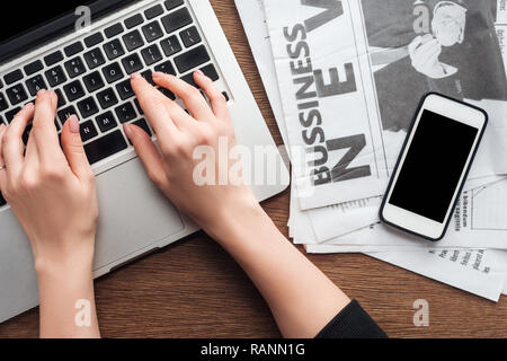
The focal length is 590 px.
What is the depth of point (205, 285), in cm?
53.5
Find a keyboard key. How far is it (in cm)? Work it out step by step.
Location: (105, 147)
Opposite edges: (87, 156), (123, 138)
Span in pixels = sqrt((123 - 87)**2 + (156 - 138)**2) = 40 px
Physical span ~ 3.4 cm
Depth = focal length * physical span / span in pixels = 590 * 3.4 / 40 = 50.1 cm
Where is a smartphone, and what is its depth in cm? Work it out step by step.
Location: (433, 166)
Opposite edges: (407, 231), (459, 100)
Span in pixels = sqrt((459 - 407)**2 + (231 - 100)**2) = 141 px
Physical span ~ 12.9 cm
Depth = focal length * physical span / span in pixels = 590 * 12.9 / 141 = 54.0 cm
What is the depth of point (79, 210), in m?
0.50
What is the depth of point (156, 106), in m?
0.49
